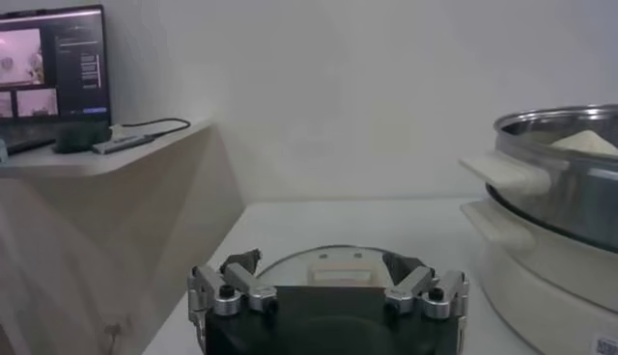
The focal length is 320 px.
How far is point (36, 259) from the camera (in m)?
0.926
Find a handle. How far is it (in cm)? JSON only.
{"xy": [509, 174], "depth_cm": 28.7}
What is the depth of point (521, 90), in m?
0.618
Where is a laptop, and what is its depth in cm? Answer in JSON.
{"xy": [54, 85], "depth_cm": 69.0}
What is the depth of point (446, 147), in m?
0.668
